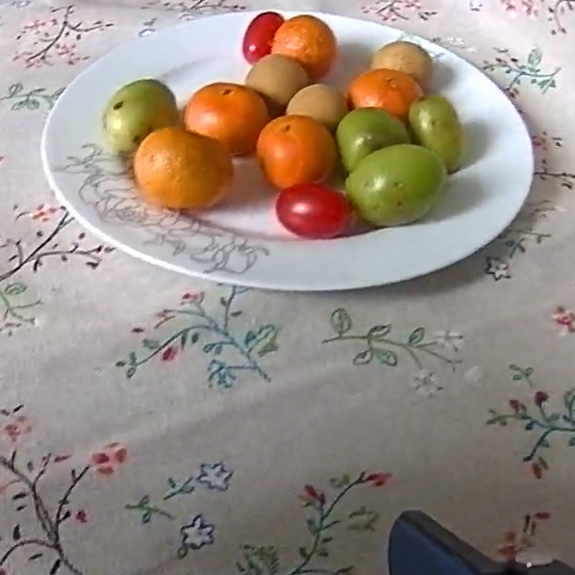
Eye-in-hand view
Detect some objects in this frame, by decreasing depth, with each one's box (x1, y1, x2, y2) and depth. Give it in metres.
red tomato: [242, 12, 285, 64]; 0.324 m
brown round fruit: [370, 40, 433, 88]; 0.289 m
brown round fruit: [245, 54, 309, 117]; 0.287 m
green fruit: [103, 80, 180, 154]; 0.277 m
brown round fruit: [286, 84, 348, 130]; 0.275 m
green fruit: [409, 95, 462, 174]; 0.257 m
green fruit: [336, 108, 411, 172]; 0.254 m
white plate: [42, 12, 534, 291]; 0.248 m
brown round fruit: [133, 128, 235, 211]; 0.245 m
red tomato: [275, 184, 352, 239]; 0.243 m
green fruit: [345, 144, 447, 227]; 0.234 m

